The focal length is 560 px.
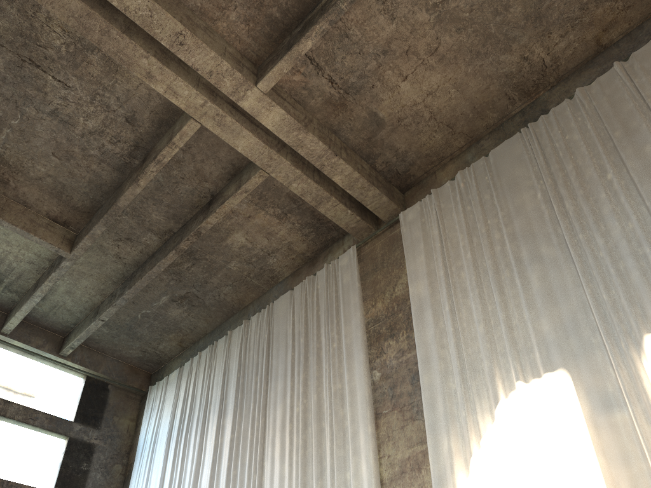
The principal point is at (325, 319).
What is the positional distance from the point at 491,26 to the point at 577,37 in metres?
1.36

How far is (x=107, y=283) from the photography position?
504 inches

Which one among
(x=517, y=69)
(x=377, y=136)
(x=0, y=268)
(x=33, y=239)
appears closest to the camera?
(x=517, y=69)

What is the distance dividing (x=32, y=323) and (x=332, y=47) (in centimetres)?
1018

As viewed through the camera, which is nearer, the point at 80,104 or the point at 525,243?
the point at 525,243

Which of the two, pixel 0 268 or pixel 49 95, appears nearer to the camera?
pixel 49 95

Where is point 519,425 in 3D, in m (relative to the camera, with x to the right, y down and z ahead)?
(2.34, 1.28, 6.76)

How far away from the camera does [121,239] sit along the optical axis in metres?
11.7

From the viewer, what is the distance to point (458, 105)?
30.6 ft

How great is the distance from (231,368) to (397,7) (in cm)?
774

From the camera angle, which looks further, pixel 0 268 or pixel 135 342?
pixel 135 342

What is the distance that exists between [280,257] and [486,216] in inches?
194

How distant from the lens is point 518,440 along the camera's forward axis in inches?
264

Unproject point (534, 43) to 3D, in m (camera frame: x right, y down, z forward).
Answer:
(3.18, -4.20, 8.50)

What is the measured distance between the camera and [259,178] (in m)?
9.80

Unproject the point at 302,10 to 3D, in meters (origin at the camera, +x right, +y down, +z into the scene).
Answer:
(-0.34, -4.47, 8.08)

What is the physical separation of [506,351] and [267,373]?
535 cm

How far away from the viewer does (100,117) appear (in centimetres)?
943

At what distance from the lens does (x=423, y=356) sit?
329 inches

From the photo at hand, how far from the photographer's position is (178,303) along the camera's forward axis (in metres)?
13.4

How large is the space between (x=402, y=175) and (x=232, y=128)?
3.29m

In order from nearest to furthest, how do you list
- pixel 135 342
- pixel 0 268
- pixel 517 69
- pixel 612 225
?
1. pixel 612 225
2. pixel 517 69
3. pixel 0 268
4. pixel 135 342

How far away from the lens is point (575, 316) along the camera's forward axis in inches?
268
